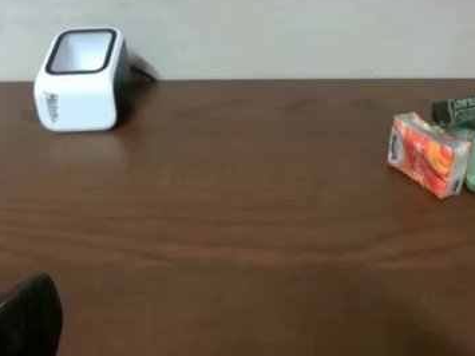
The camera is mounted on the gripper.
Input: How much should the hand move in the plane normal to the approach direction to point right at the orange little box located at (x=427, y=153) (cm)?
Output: right: 13.2; down: 8.8
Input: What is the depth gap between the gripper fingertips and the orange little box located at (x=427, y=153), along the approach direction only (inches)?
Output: 10.3
